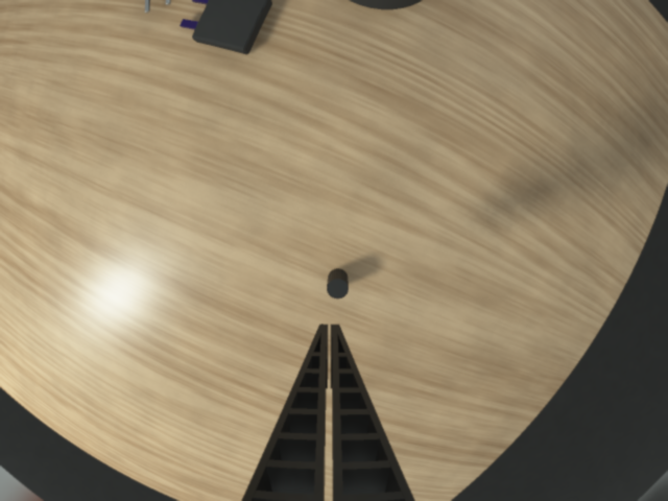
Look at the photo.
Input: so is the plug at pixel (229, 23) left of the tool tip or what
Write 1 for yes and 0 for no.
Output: 1
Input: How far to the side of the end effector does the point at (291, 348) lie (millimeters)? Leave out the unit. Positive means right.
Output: -33
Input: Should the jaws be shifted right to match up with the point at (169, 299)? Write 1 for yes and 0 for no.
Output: 0
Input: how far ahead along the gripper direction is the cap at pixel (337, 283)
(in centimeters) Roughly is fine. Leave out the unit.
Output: 7
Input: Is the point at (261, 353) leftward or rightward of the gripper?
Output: left
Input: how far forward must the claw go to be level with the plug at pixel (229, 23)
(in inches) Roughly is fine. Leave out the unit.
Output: 3
